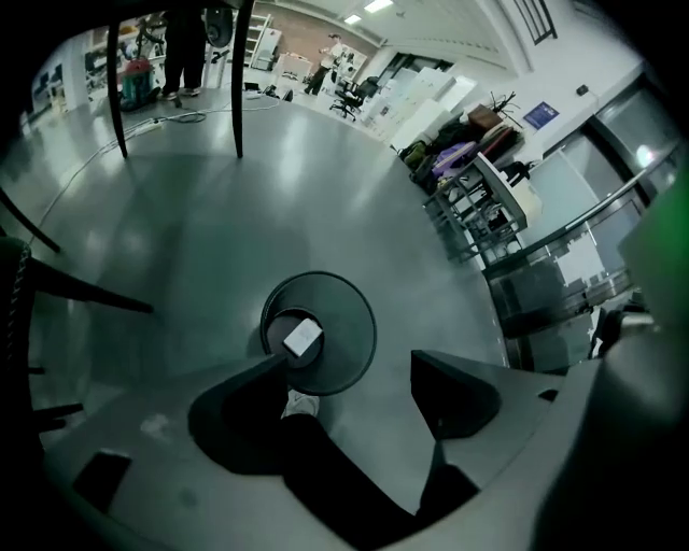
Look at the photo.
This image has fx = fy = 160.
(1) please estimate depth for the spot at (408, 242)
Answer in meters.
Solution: The camera is 1.097 m from the spot at (408, 242).
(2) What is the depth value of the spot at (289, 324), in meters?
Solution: The camera is 0.481 m from the spot at (289, 324).
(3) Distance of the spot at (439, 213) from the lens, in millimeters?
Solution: The spot at (439, 213) sits about 1768 mm away.
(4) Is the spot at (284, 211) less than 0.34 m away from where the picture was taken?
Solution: Nope
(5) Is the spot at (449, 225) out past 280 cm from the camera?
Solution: Nope
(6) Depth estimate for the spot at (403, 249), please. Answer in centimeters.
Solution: Its depth is about 102.4 cm.
